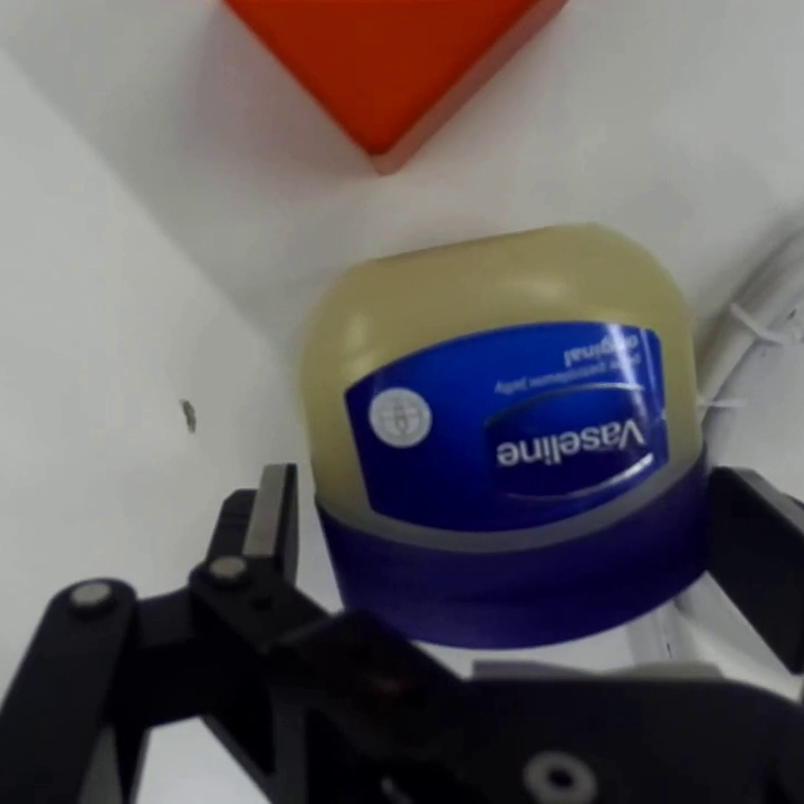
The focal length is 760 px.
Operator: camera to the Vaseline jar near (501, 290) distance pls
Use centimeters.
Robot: 12.6 centimeters.
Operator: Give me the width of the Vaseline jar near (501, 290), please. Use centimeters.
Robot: 7.0 centimeters.
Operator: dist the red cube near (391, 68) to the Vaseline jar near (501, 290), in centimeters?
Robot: 3.9 centimeters.
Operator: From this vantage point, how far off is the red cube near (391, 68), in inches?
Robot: 4.2 inches.
